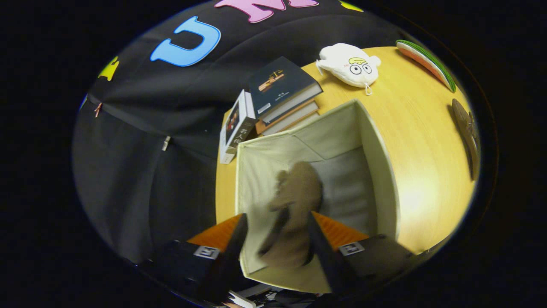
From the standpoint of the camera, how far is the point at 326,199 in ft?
0.902

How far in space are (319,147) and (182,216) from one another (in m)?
0.915

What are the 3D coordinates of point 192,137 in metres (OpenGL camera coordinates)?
(-0.618, 0.182, -0.870)

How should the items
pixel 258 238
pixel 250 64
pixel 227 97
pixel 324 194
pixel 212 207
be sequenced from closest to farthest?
pixel 258 238 < pixel 324 194 < pixel 250 64 < pixel 227 97 < pixel 212 207

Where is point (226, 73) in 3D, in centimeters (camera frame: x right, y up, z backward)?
(-25.1, 48.5, -53.6)

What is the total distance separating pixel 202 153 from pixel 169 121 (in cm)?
39.8

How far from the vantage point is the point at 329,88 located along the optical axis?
37.3 centimetres

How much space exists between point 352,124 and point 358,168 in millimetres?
122

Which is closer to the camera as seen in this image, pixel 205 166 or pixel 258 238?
pixel 258 238

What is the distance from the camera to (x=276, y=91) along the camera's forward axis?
0.306 m

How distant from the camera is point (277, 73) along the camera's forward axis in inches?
13.34

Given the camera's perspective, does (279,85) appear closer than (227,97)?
Yes

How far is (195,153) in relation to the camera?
0.924 meters

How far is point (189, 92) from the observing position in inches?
22.56

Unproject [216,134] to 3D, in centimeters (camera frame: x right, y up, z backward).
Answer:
(-44.1, 20.7, -93.2)

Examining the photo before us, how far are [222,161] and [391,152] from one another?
567 millimetres

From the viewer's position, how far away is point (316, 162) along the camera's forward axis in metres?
0.312

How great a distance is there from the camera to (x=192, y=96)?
60.7 centimetres

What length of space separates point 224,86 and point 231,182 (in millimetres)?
559

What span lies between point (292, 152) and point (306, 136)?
6.5 cm

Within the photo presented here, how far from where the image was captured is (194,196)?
2.625 ft

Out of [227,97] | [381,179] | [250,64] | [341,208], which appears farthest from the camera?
[227,97]

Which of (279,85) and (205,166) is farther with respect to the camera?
(205,166)
